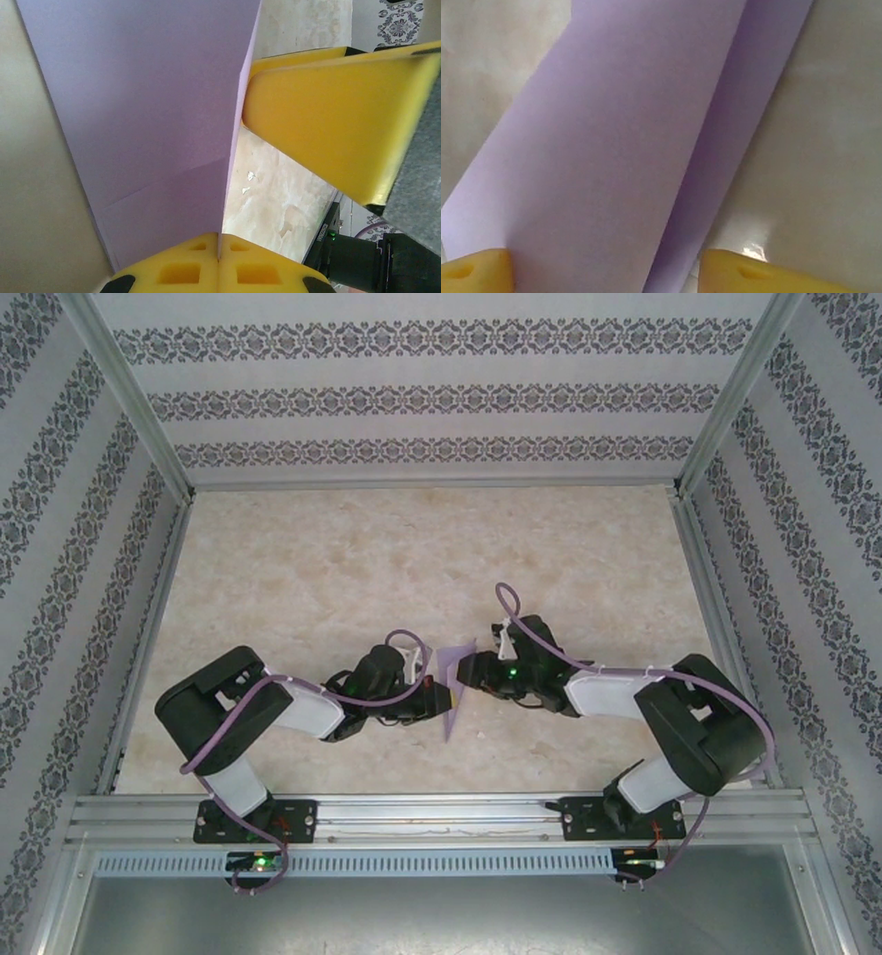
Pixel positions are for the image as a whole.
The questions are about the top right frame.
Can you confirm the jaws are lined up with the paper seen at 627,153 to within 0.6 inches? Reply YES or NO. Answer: NO
